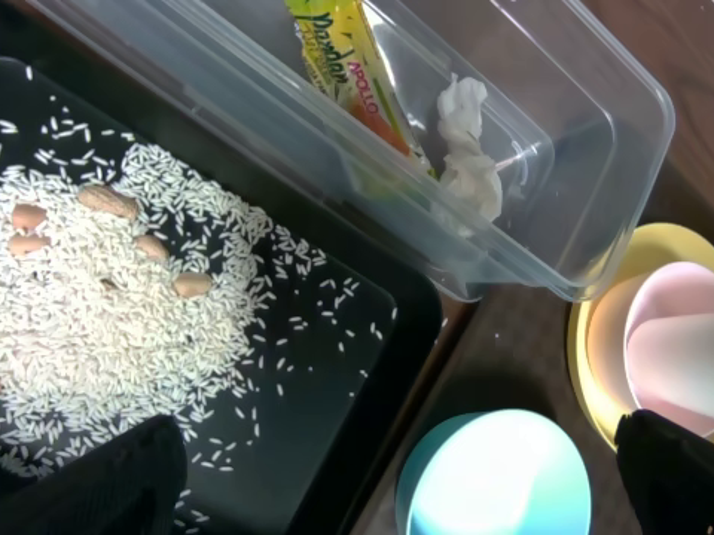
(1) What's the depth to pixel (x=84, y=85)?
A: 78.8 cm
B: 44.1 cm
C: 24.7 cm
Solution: C
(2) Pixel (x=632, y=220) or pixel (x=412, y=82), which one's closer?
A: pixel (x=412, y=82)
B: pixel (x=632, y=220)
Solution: B
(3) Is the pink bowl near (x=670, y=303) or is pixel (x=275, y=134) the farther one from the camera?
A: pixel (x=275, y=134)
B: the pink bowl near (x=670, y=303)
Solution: B
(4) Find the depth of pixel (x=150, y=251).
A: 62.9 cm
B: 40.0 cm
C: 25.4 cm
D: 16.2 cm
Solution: C
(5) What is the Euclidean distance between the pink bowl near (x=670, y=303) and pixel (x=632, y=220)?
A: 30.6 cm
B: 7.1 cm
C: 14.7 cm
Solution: C
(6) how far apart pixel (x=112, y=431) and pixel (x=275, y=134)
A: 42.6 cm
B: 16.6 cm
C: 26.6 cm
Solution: B
